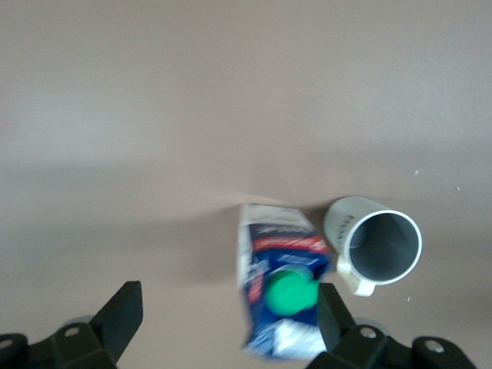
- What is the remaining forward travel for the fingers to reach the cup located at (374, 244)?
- Estimated 8.6 inches.
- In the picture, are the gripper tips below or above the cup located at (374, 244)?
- The gripper tips appear below the cup located at (374, 244) in the picture.
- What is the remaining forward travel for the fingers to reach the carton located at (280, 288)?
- Estimated 1.6 inches.
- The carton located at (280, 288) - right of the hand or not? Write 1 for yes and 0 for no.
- 1
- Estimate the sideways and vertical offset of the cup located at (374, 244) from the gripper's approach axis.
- The sideways and vertical offset from the gripper's axis to the cup located at (374, 244) is 6.8 inches to the right and 1.2 inches down.
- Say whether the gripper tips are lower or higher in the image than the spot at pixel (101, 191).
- In the image, the gripper tips appear lower than the spot at pixel (101, 191).
